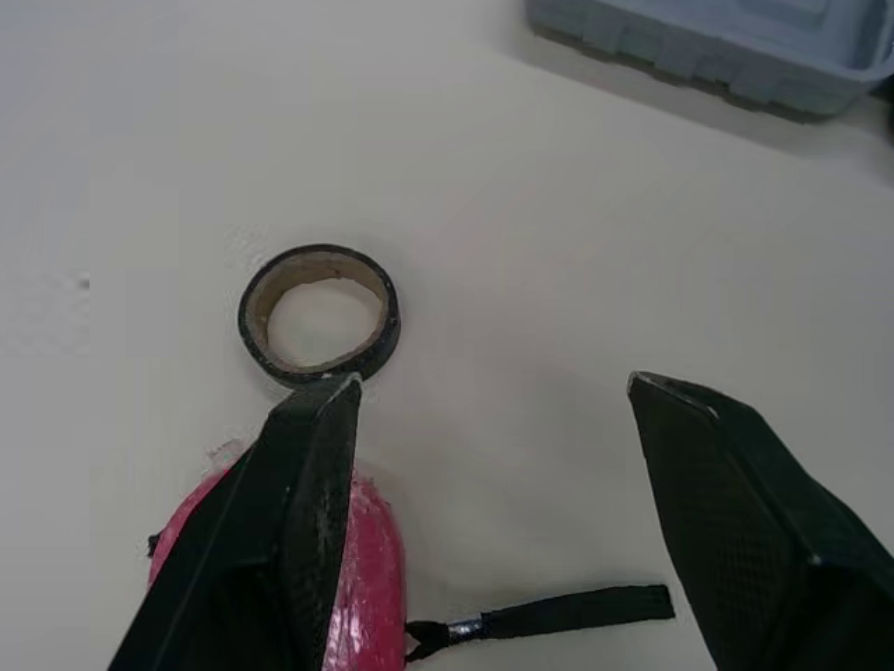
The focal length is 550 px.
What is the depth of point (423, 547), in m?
0.135
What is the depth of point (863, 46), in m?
0.176
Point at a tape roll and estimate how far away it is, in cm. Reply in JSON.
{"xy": [309, 264], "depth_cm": 15.6}
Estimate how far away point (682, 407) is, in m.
0.082
